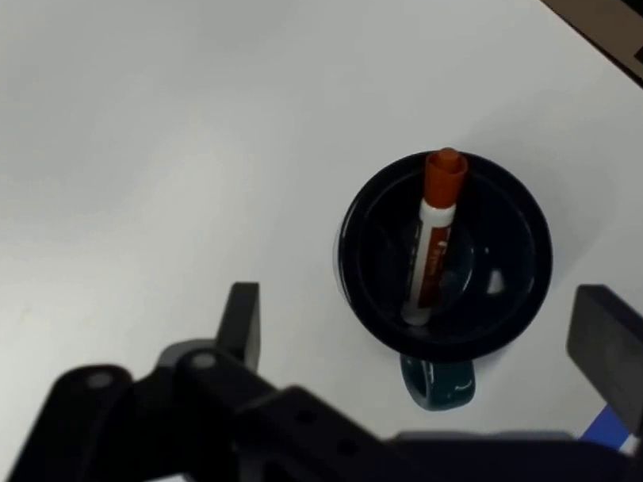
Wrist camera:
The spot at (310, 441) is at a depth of 0.086 metres.
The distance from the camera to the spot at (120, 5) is 0.367 metres.
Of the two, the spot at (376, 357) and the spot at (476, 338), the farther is the spot at (376, 357).
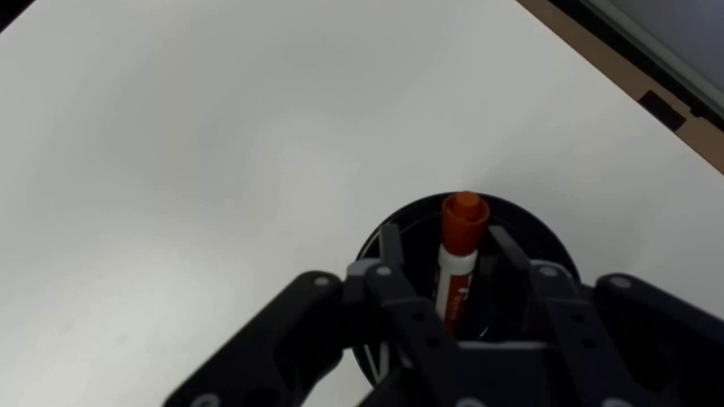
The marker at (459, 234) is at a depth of 0.172 metres.
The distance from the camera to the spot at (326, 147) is 0.282 metres.
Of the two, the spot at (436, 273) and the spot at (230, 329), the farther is the spot at (230, 329).
